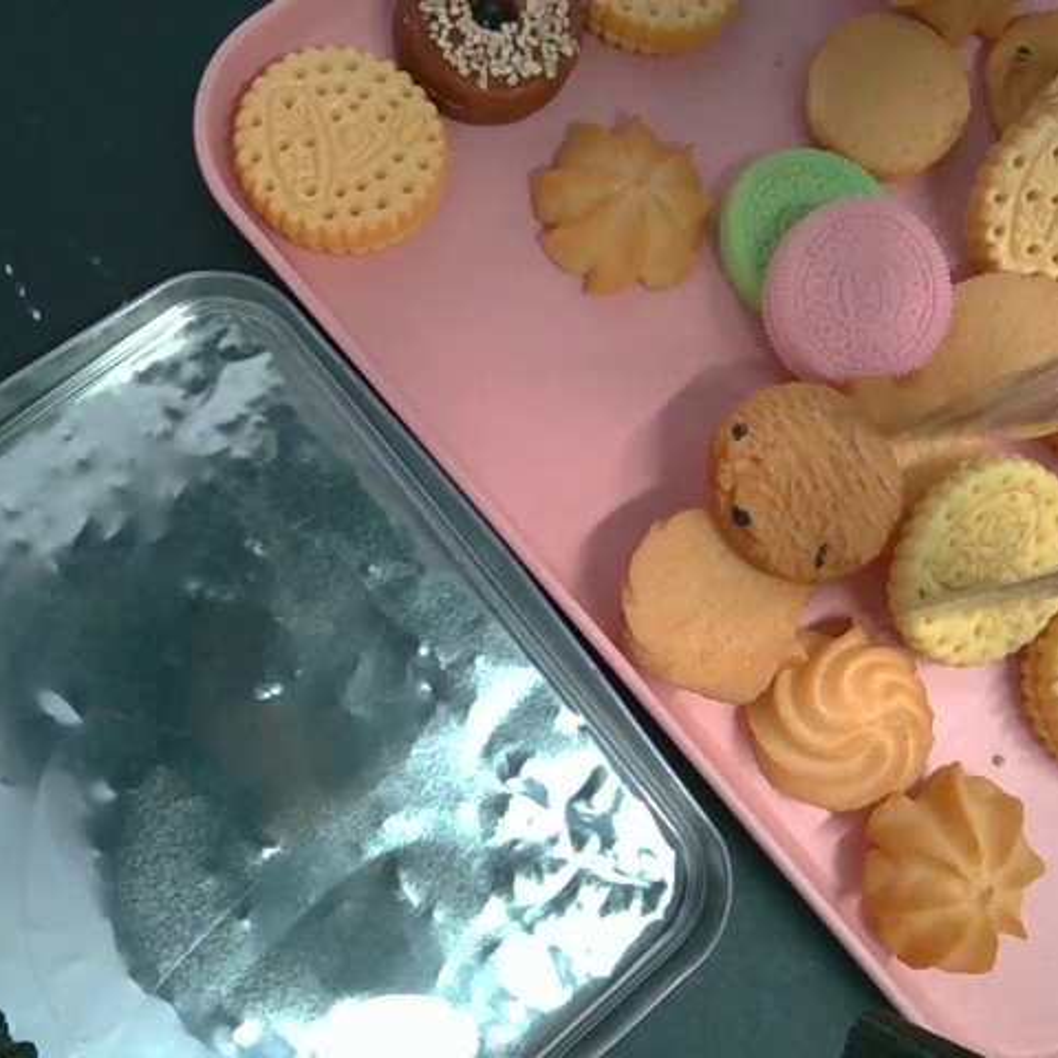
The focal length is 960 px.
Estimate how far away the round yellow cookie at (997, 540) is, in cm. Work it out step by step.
True size: about 4.8 cm
Opposite edges: (921, 655), (1046, 468)
Size in pixels = sqrt((1046 - 921)^2 + (655 - 468)^2) = 225 px
Depth = focal length * true size / size in pixels = 960 * 4.8 / 225 = 20.5 cm
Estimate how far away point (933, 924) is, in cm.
19.9
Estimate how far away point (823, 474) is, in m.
0.201
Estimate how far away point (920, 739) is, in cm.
20.5
